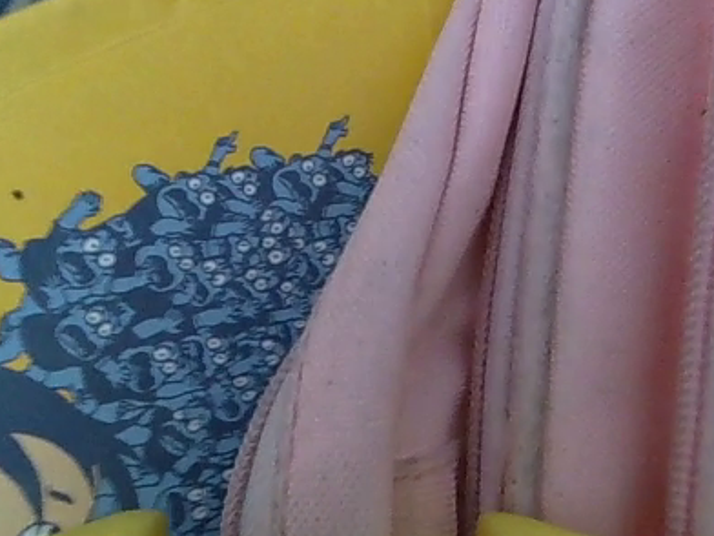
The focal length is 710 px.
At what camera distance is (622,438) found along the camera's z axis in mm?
89

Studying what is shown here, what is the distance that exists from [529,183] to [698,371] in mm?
31

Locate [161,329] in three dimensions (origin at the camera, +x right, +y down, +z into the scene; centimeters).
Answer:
(-2.7, 0.8, 9.7)

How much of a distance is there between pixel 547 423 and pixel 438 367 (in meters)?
0.015

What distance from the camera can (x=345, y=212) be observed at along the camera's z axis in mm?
102

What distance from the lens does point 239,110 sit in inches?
3.86

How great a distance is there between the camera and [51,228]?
0.094 metres

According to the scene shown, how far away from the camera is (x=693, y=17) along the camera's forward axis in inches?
3.60

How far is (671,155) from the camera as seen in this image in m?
0.091

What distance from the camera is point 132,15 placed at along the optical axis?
9.5 cm

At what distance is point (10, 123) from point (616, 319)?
0.083 meters

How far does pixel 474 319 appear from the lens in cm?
9.7

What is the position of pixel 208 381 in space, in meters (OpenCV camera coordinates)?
(-0.021, 0.016, 0.099)

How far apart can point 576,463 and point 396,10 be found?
0.213ft

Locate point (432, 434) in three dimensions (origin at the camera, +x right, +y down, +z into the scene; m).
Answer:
(0.010, 0.022, 0.094)

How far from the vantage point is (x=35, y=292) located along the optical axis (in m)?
0.094

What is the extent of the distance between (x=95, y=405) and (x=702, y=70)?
0.298 ft

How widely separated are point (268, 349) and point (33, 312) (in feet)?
0.106
